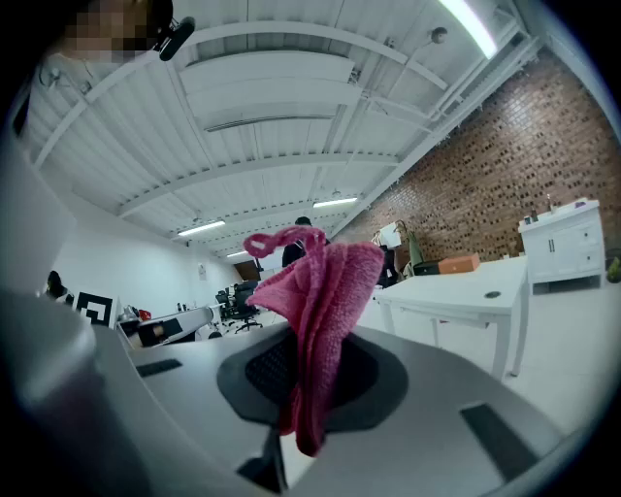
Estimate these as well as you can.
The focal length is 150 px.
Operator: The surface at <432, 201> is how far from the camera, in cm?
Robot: 221.8 cm.
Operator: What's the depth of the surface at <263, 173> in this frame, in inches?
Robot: 96.5 in.
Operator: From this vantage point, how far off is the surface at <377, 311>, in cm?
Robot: 263.2 cm.
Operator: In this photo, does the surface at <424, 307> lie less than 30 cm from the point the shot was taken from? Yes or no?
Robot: No.
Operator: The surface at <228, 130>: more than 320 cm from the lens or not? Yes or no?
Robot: No.
